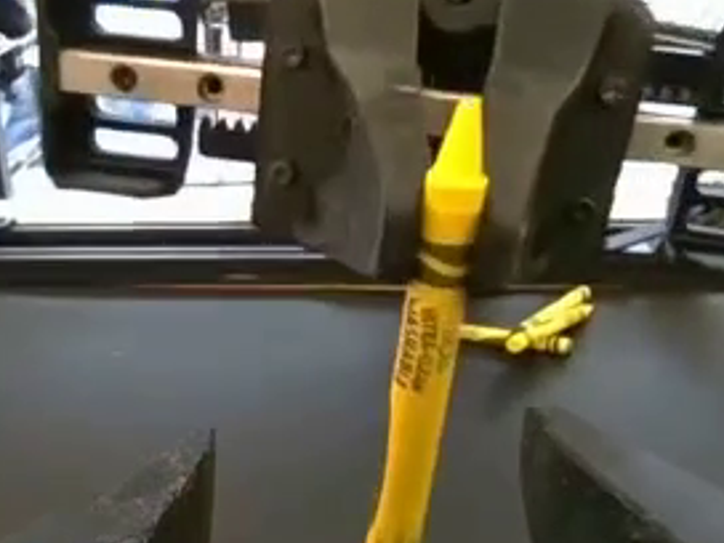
Query: pixel x=11, y=155 further than 400cm from cam
Return a boolean.
Result: false
Query: pixel x=171, y=299 further than 80cm from cam
Return a boolean.
Result: false
Query: pixel x=368, y=129 further than 20cm from cam
Return a boolean.
Result: false
Query: pixel x=693, y=211 further than 39cm from cam
Return a boolean.
Result: false
Query: pixel x=248, y=342 further than 100cm from cam
Return a boolean.
Result: false
Query: pixel x=376, y=350 further than 30cm from cam
Return a boolean.
Result: true
Query: How far is pixel x=278, y=59 from where the picture was taken?
Result: around 17.1cm
